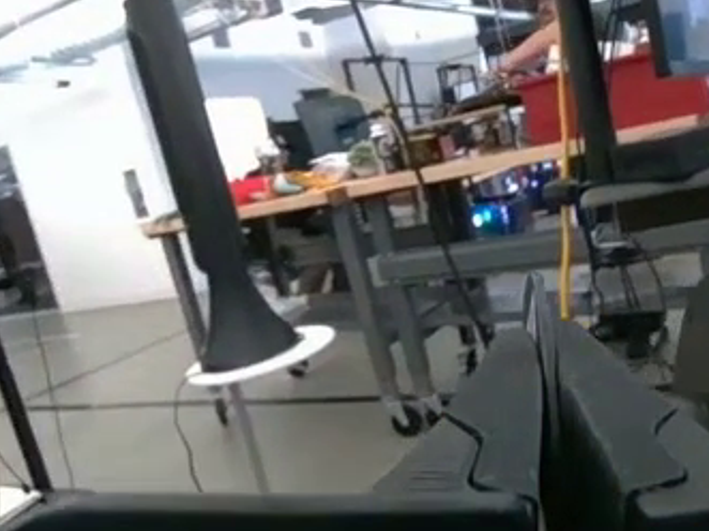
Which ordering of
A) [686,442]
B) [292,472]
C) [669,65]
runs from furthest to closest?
1. [292,472]
2. [669,65]
3. [686,442]

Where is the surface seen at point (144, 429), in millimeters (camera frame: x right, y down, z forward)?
(-952, 759, 3494)

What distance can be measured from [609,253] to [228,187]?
115.5cm

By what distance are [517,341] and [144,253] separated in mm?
6095

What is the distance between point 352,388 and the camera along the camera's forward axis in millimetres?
3314

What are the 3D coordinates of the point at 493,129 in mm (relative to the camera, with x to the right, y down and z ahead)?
(469, -457, 2274)

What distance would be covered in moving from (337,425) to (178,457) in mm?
654

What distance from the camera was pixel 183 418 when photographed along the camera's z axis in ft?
11.583

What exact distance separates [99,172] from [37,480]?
3596 millimetres

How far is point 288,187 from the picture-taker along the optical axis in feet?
9.127

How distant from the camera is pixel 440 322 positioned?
8.755 ft

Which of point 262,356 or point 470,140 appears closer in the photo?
point 262,356

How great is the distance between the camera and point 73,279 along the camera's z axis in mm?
5997

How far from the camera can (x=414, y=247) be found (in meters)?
2.677

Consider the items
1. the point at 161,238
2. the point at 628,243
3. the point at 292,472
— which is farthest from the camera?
the point at 161,238

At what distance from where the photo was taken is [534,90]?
1.929 m

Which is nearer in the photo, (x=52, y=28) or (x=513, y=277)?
(x=513, y=277)

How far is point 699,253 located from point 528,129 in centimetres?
63.3

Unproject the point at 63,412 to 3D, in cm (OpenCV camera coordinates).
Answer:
(-153.9, 78.6, 411.6)

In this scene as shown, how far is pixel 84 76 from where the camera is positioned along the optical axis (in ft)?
19.187

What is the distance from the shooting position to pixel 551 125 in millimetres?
1908

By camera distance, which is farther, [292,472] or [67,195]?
[67,195]

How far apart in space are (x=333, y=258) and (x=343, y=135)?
0.881 m
